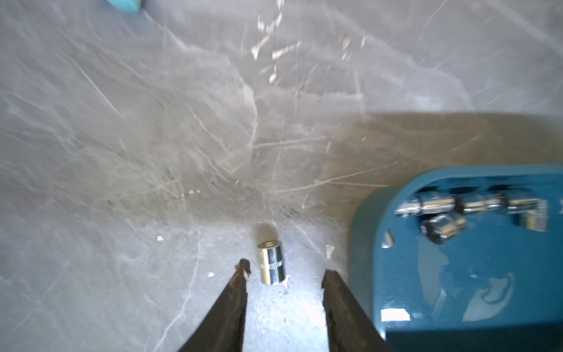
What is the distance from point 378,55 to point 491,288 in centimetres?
21.5

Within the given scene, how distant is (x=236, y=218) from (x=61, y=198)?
13.9 centimetres

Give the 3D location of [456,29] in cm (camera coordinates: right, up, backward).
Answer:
(16.7, 12.7, -18.8)

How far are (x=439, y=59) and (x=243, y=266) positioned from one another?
25.0 cm

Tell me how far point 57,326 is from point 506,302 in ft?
1.20

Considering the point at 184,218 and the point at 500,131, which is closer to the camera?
the point at 184,218

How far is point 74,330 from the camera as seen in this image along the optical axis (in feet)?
0.49

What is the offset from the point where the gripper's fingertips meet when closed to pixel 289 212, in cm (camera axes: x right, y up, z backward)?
(0.6, 1.7, -7.1)

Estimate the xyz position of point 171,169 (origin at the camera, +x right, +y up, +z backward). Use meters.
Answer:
(-0.093, 0.001, -0.163)

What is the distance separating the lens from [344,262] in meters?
0.17

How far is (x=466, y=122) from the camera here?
0.18 meters

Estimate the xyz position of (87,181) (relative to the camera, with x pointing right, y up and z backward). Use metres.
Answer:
(-0.158, -0.008, -0.159)

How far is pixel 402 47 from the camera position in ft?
0.60

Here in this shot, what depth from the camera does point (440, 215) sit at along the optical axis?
0.520ft

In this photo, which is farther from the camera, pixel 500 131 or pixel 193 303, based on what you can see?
pixel 500 131

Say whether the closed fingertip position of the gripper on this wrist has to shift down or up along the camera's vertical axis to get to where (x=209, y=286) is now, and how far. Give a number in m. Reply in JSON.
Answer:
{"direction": "down", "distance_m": 0.037}

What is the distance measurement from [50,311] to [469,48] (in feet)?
1.37

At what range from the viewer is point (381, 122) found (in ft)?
0.58

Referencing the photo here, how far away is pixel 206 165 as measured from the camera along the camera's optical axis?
0.17 meters

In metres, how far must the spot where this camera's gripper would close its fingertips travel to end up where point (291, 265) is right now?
0.07

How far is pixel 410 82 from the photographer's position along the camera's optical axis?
0.596ft

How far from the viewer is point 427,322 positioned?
0.16 m

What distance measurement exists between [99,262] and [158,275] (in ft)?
0.15

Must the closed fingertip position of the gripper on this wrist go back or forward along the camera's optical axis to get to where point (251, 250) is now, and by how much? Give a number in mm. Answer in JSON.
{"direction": "forward", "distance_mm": 67}
